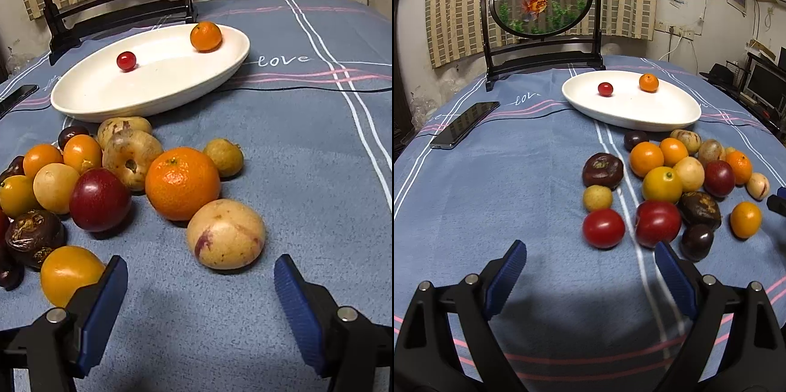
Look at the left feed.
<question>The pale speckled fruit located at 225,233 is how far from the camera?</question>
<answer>Roughly 5.2 inches.</answer>
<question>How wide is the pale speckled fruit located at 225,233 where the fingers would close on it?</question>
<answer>Roughly 1.6 inches.</answer>
